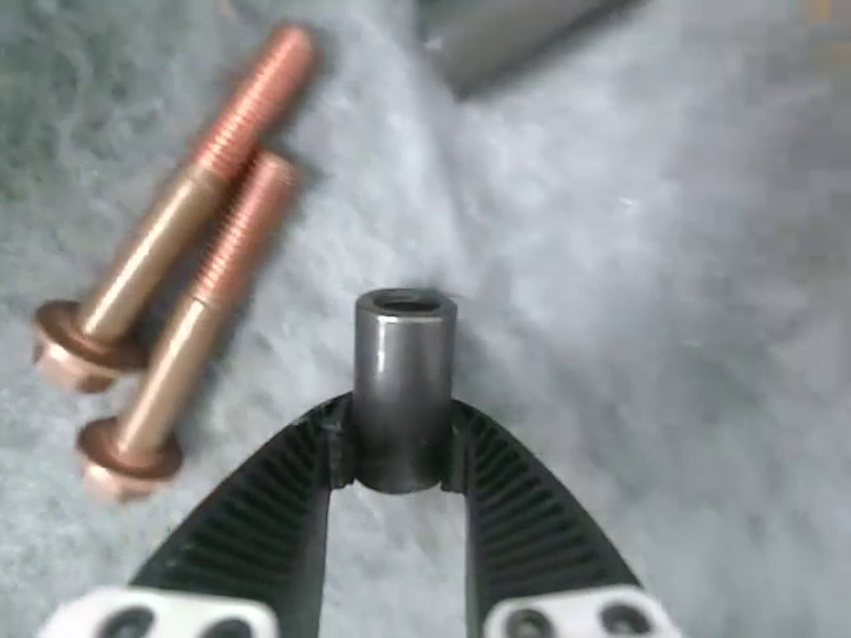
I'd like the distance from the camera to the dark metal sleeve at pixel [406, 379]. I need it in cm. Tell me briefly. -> Measured from the camera, the dark metal sleeve at pixel [406, 379] is 10.9 centimeters away.
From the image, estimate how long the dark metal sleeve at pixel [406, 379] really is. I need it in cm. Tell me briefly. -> At full length, the dark metal sleeve at pixel [406, 379] measures close to 4.0 centimeters.
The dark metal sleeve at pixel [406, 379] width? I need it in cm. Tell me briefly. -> The true width of the dark metal sleeve at pixel [406, 379] is 1.8 centimeters.
